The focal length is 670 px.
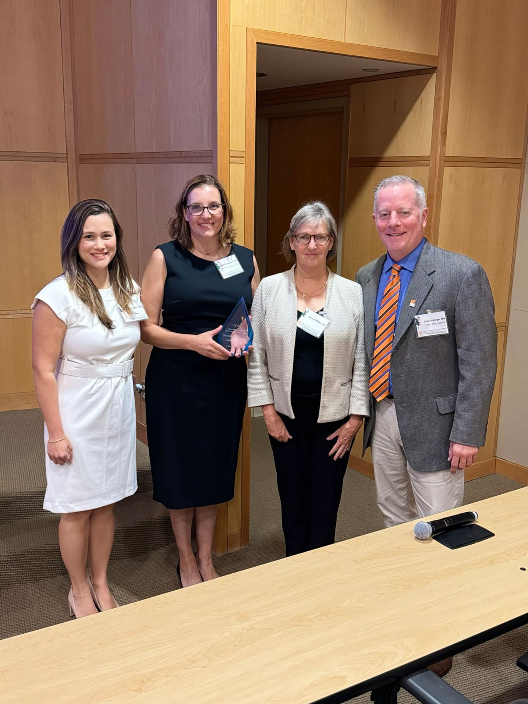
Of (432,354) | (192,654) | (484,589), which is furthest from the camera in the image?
(432,354)

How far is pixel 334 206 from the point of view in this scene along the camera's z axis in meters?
4.96

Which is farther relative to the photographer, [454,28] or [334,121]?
[334,121]

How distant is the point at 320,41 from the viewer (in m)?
3.20

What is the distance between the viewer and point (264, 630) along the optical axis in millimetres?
1565

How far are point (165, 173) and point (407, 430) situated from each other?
1826 millimetres

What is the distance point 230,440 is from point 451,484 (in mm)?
978

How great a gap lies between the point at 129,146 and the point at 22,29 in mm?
1223

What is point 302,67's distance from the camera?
3.82 metres

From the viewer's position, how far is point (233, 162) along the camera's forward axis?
3.04 meters

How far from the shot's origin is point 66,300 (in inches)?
96.3

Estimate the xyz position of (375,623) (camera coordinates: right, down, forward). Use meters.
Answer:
(0.26, 0.65, 1.60)

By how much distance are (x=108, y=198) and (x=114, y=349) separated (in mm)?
1779

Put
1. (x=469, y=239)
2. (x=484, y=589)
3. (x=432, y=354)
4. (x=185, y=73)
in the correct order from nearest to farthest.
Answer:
(x=484, y=589)
(x=432, y=354)
(x=185, y=73)
(x=469, y=239)

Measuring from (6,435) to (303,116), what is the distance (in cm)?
310

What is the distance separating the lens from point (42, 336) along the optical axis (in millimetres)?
2432

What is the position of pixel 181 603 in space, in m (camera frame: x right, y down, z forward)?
(-0.20, 0.62, 1.66)

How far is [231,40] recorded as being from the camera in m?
2.91

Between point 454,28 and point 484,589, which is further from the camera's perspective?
point 454,28

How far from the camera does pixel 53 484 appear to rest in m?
2.61

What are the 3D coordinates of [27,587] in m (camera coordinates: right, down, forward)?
(-1.11, 1.11, 3.17)

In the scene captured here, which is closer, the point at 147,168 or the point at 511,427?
the point at 147,168

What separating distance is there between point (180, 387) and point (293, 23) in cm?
175
